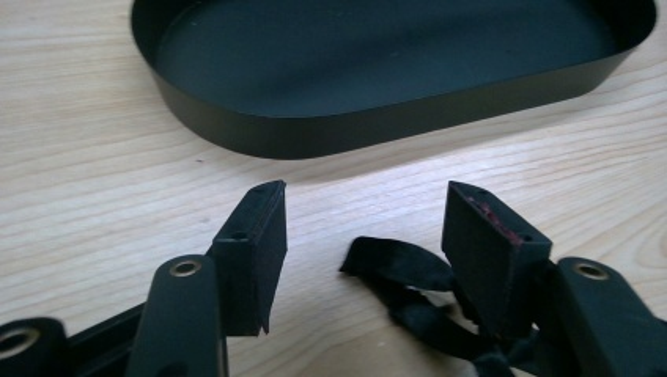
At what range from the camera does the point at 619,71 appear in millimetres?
213

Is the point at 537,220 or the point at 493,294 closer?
the point at 493,294

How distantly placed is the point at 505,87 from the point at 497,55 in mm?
59

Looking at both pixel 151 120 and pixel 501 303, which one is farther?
pixel 151 120

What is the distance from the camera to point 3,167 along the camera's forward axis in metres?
0.15

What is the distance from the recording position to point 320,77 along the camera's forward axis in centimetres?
18.9

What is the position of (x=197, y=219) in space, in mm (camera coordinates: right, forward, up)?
(-58, 145, -13)

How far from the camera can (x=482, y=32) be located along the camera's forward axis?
0.22m

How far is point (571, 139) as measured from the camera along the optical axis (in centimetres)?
18.2

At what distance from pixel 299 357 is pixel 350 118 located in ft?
0.31

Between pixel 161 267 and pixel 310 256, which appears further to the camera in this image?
pixel 310 256

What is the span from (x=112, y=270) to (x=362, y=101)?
5.44 inches

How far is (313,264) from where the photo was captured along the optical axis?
139 mm

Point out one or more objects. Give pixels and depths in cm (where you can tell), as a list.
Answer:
- dark oval tray [378,118]: 15.1 cm
- bow tie [409,289]

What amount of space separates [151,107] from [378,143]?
0.383 feet

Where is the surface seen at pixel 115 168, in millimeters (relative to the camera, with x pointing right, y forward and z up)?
(-99, 154, 9)

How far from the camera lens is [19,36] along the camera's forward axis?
0.629ft

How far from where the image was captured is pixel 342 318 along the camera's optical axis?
0.13 metres
